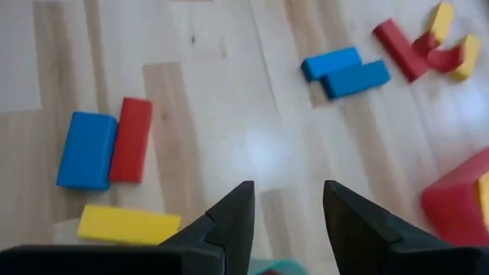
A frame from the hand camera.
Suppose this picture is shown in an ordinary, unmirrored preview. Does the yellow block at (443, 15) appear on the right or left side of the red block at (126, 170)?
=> Right.
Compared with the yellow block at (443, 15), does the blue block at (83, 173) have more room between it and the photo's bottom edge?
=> No.
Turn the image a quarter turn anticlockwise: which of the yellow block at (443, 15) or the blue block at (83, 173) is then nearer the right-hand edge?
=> The blue block.
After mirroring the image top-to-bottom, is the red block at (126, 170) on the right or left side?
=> Left.
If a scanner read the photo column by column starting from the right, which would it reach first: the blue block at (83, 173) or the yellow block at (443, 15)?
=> The yellow block.
